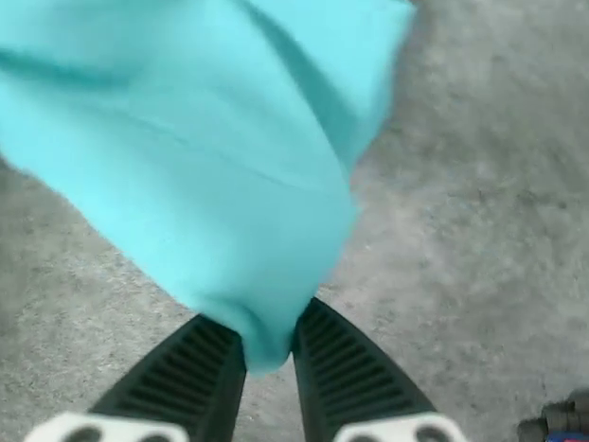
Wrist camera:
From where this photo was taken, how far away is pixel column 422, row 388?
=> About 261 mm
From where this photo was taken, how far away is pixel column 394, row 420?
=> About 75 mm
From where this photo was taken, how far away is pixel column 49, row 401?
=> About 263 mm
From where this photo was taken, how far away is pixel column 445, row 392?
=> About 261 mm
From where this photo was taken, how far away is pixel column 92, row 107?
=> About 127 mm
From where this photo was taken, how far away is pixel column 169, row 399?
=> About 85 mm
